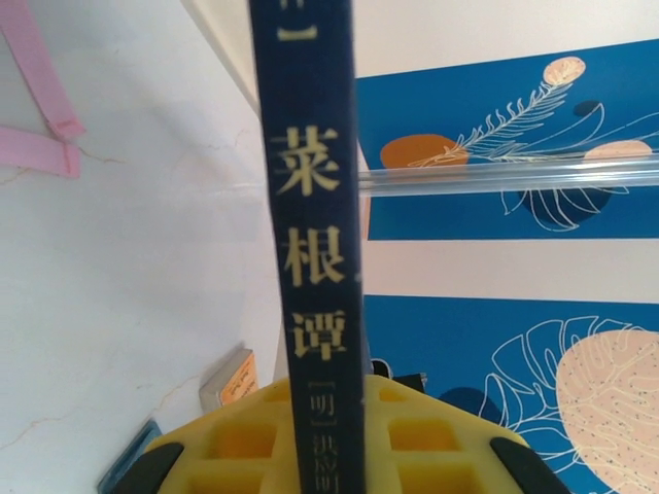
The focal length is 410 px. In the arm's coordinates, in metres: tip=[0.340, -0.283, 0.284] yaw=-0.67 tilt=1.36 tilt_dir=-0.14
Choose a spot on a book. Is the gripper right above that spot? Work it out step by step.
Book: at (314, 206)
Spot straight below the gripper: left of the image
Offset right in the image ≈ -0.049 m, ignoring height (the point only appears right of the landing spot because of the viewpoint)
Offset up in the image ≈ 0.036 m
Image right, in the arm's axes = (cos(yaw), sin(yaw)) = (cos(-0.67), sin(-0.67)) = (0.784, -0.621)
Image up, in the arm's axes = (-sin(yaw), cos(yaw)) = (0.621, 0.784)
Move = offset right * image right + offset up * image up = -0.049 * (0.784, -0.621) + 0.036 * (0.621, 0.784) = (-0.016, 0.059) m
New position = tip + move = (0.340, -0.283) + (-0.016, 0.059) = (0.324, -0.224) m
Distance to move = sqrt((-0.016)^2 + 0.059^2) = 0.061 m
Lined up (within 0.02 m)? 0.061 >= 0.02, so no
